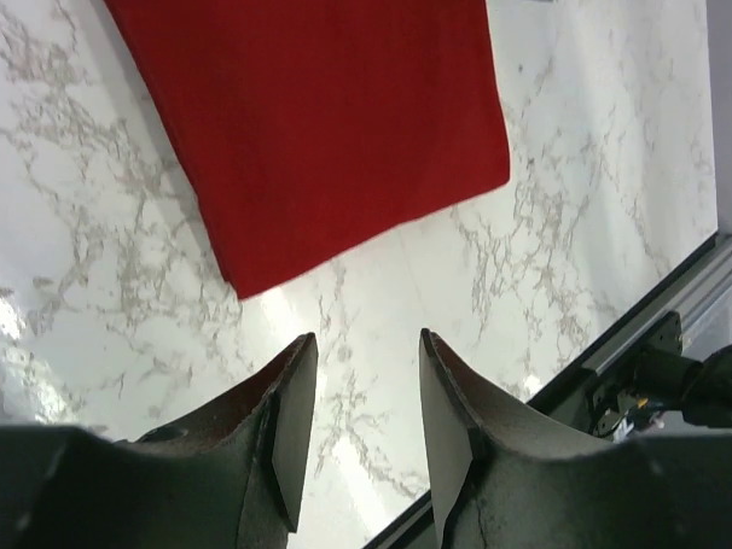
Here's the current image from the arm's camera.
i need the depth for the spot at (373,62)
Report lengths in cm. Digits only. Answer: 32.5
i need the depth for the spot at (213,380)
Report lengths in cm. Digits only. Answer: 30.6
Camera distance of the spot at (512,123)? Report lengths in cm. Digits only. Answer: 41.7
